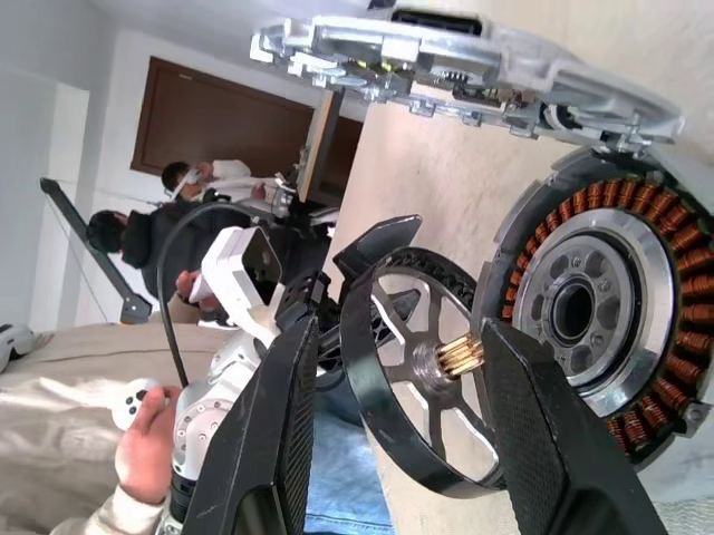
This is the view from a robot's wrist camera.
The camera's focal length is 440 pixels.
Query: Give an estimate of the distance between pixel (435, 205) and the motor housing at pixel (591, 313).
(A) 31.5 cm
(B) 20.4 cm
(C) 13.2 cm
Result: (B) 20.4 cm
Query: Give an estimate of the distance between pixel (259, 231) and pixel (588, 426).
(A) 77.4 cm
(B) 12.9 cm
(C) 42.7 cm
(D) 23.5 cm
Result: (D) 23.5 cm
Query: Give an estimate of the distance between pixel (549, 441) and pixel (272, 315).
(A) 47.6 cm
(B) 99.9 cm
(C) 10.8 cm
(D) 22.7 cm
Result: (D) 22.7 cm
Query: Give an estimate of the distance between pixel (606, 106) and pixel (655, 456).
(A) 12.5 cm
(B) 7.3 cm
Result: (B) 7.3 cm
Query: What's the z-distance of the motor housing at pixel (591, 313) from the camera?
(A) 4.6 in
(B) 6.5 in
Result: (A) 4.6 in
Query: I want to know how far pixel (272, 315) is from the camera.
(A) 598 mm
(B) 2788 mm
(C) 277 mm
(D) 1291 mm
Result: (C) 277 mm
